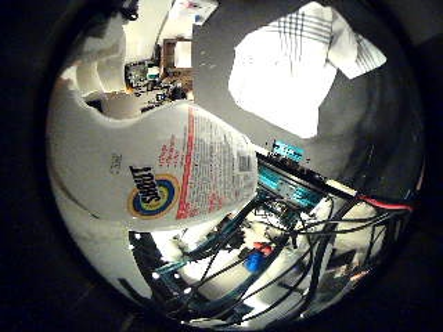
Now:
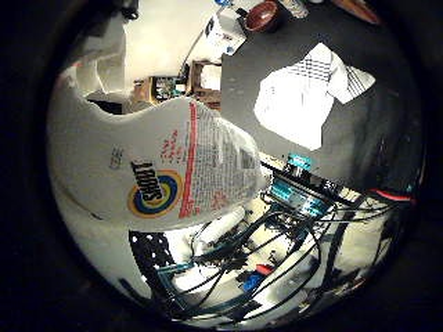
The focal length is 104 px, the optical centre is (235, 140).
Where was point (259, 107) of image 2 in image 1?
[234, 83]
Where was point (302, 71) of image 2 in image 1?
[291, 28]
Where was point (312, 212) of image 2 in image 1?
[302, 201]
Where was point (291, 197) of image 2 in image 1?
[279, 185]
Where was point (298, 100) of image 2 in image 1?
[285, 70]
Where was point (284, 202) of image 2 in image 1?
[272, 191]
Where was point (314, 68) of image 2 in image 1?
[309, 25]
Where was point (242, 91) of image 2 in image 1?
[215, 66]
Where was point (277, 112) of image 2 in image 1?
[257, 88]
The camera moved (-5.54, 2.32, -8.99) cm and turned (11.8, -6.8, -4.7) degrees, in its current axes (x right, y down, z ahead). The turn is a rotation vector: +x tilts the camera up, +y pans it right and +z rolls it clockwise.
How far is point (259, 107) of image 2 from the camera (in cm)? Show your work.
In image 1: (234, 83)
Lens distortion: too large to triangulate
Estimated depth ≈ 44.4 cm
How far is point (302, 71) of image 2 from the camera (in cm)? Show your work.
In image 1: (291, 28)
Lens distortion: too large to triangulate
Estimated depth ≈ 22.7 cm
